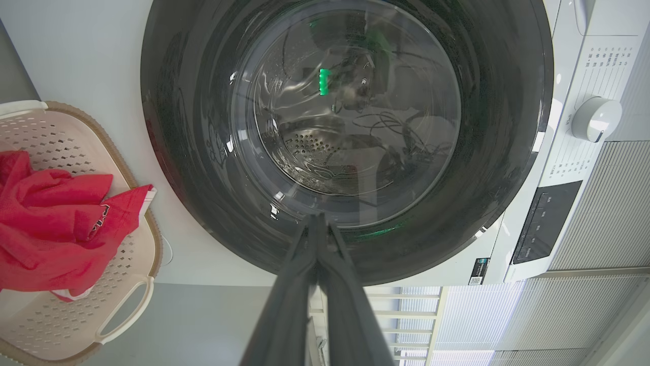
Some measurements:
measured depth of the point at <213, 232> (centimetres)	34
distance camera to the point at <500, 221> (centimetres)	35
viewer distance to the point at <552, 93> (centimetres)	24
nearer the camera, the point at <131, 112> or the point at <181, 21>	point at <181, 21>
